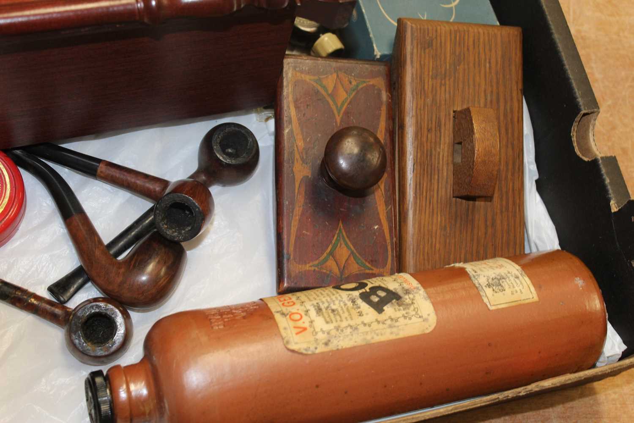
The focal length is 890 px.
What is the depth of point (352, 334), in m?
0.421
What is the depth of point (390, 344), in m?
0.423
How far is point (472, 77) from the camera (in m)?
0.523
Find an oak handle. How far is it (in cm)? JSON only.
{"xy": [475, 152], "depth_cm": 48.2}
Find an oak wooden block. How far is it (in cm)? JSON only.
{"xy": [443, 148], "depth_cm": 51.3}
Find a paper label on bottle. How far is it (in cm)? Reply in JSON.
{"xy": [352, 313], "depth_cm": 42.7}
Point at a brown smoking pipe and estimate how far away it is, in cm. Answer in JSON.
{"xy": [214, 168], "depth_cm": 51.0}
